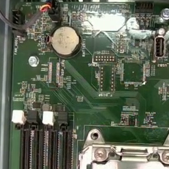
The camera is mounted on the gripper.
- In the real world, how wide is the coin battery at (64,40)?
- around 23 millimetres
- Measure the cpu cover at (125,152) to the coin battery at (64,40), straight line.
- around 88 millimetres
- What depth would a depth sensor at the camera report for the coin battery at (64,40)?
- around 174 millimetres
